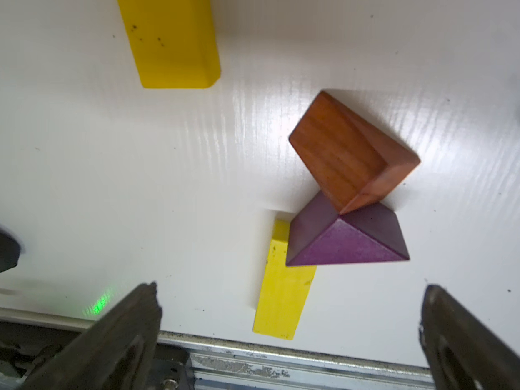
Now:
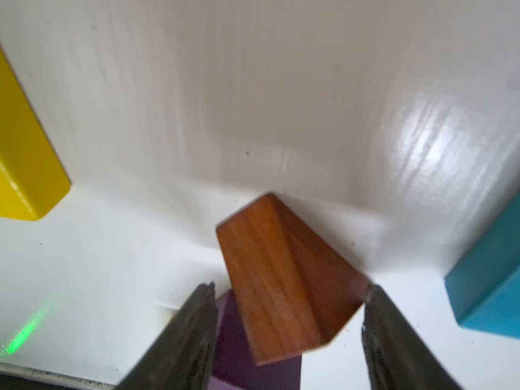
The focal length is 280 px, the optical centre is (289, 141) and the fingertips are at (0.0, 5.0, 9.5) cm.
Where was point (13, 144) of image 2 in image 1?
[202, 5]
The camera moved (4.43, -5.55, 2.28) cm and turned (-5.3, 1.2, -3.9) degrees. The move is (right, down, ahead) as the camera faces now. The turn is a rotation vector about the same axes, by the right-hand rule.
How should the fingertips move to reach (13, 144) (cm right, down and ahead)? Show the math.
In image 1: (202, 5)
Lens distortion: small
Without the rotation = (202, 5) rotated by (5.3, -1.2, 3.9) degrees = (202, -36)
Disparity in x = 202 - 13 = 189 px
Pixels from centre = 202 - 289 = -87 px
Depth = (focal length * move right - pixels from centre * move ahead) / disparity = (280 * 4.43 - (-87) * 2.28) / 189 = (1240.4 - (-198.36)) / 189 = 1438.76 / 189 = 7.6 cm
Right of the camera = (x - centre x) * depth / focal length = (13 - 289) * 7.6 / 280 = -7.5 cm
Down from the camera = (y - centre y) * depth / focal length = (144 - 141) * 7.6 / 280 = 0.1 cm
Offset = (right, down, depth) - fingertips = (-7.5, 0.1, 7.6) - (0.0, 5.0, 9.5) = (-7.5, -4.9, -1.9) cm
Is that point where the fingertips would close? no
